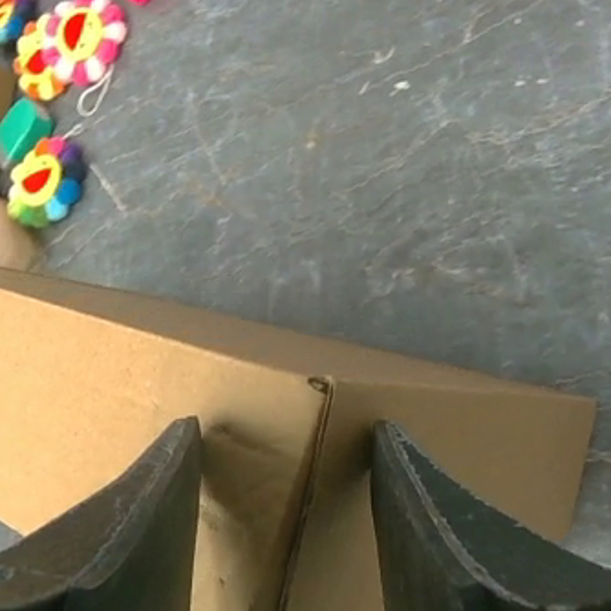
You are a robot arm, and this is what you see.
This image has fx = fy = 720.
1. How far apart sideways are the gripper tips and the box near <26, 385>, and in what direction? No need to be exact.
7 cm left
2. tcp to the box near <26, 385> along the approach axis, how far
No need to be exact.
3 cm
